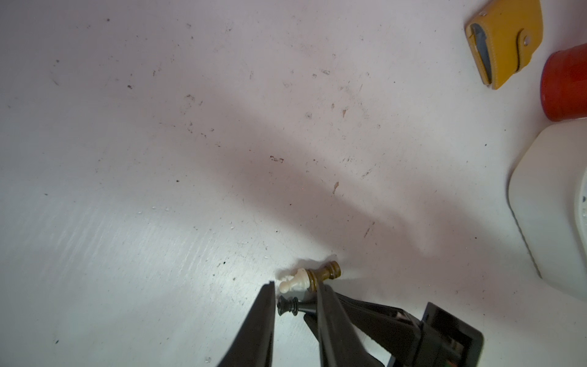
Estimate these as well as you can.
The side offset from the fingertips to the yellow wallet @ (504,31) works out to 22.9 centimeters to the right.
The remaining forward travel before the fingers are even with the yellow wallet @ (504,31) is 20.4 centimeters.
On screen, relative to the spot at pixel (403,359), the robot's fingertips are higher.
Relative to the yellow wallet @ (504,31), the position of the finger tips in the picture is lower.
